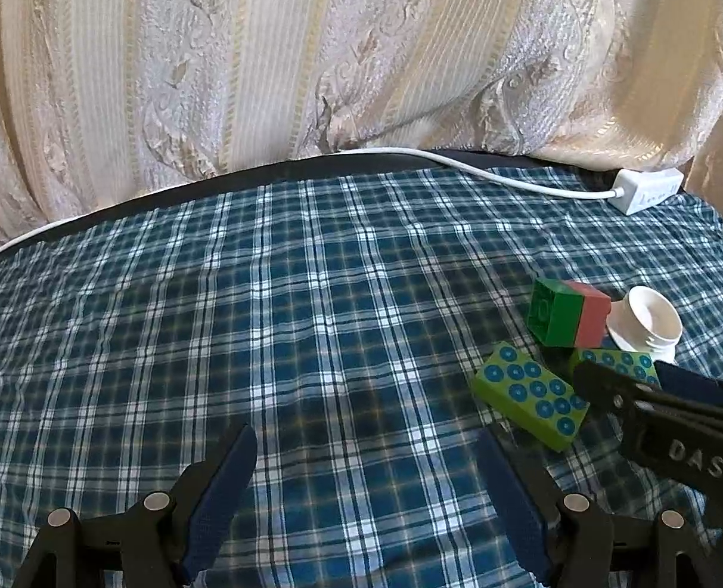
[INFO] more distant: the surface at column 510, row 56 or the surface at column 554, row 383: The surface at column 510, row 56
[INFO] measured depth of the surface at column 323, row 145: 0.352 m
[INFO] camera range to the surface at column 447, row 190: 0.320 m
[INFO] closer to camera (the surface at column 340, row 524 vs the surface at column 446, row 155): The surface at column 340, row 524
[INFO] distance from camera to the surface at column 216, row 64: 0.262 m
